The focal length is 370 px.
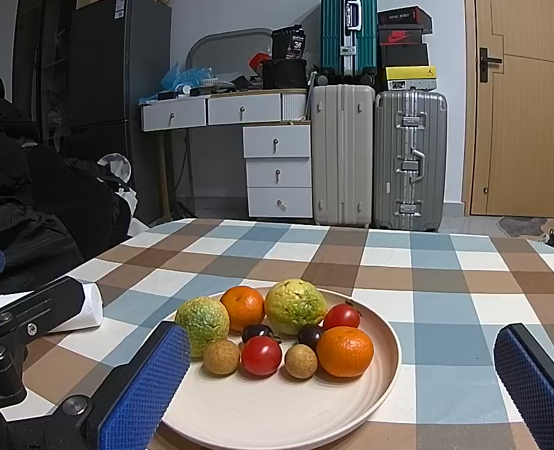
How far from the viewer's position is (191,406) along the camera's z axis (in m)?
0.267

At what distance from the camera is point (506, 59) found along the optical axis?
2.355 meters

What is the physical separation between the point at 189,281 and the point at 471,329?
36.8cm

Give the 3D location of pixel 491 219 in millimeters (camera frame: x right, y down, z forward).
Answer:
(1755, -44, 2676)

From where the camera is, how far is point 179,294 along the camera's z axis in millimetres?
466

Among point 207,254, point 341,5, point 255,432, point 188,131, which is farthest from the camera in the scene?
point 188,131

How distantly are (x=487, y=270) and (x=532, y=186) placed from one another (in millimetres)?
2856

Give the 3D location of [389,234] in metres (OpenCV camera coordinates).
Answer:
(0.202, 0.017, 0.644)

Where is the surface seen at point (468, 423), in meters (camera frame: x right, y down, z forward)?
(0.137, 0.152, 0.221)

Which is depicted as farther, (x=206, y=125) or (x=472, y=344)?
(x=206, y=125)

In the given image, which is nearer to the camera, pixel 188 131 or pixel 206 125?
pixel 206 125

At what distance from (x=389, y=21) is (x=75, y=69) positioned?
2.391 meters

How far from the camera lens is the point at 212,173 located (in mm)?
3067

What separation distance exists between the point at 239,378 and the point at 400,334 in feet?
0.551

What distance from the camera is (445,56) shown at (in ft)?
8.177

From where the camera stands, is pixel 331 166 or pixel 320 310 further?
pixel 331 166

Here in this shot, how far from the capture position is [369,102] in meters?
1.976

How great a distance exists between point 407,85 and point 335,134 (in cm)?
56.8

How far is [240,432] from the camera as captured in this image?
0.789ft

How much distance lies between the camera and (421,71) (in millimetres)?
2025

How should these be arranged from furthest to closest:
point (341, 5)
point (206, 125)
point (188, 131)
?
point (188, 131), point (206, 125), point (341, 5)

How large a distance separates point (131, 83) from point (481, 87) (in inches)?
106.84

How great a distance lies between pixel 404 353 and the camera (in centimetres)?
31.8
